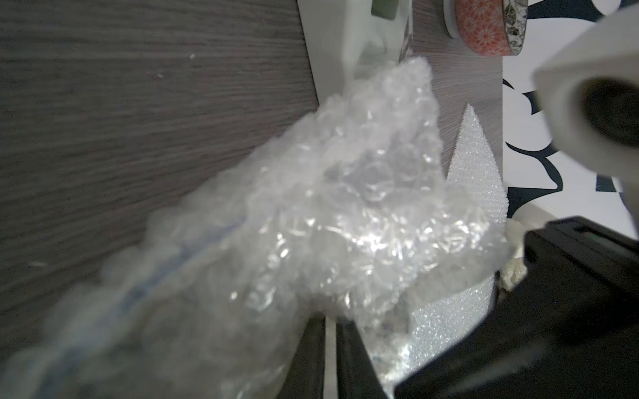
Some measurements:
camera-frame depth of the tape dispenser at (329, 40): 4 inches
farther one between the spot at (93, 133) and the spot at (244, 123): The spot at (244, 123)
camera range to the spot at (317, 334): 3 inches
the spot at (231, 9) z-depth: 4 inches
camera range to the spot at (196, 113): 4 inches
